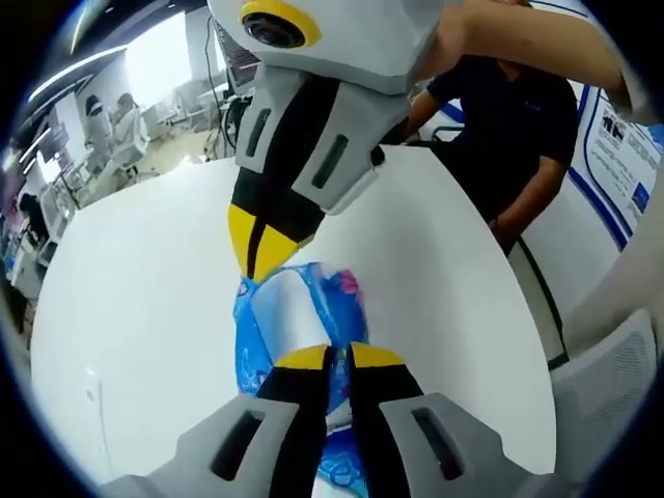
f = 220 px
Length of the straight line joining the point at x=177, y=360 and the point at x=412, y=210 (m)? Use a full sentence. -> The distance from the point at x=177, y=360 to the point at x=412, y=210 is 0.341 m.
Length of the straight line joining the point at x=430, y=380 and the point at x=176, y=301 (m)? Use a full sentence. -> The distance from the point at x=430, y=380 to the point at x=176, y=301 is 0.274 m.
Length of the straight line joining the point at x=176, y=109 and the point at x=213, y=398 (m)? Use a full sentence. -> The distance from the point at x=176, y=109 to the point at x=213, y=398 is 4.536 m.
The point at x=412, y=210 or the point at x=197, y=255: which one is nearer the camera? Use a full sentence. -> Of the point at x=412, y=210 and the point at x=197, y=255, the one in front from the camera's view is the point at x=197, y=255.
